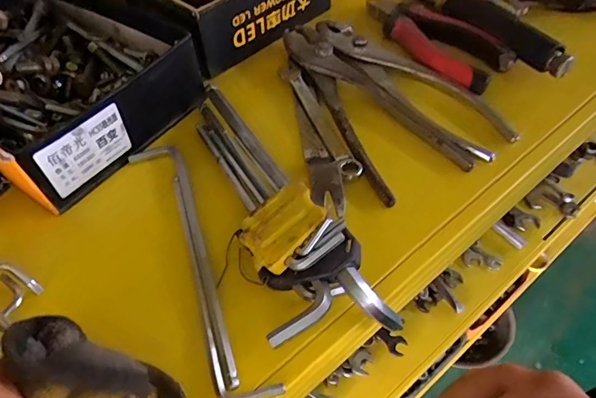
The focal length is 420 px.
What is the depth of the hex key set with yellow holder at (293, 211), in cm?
26.2
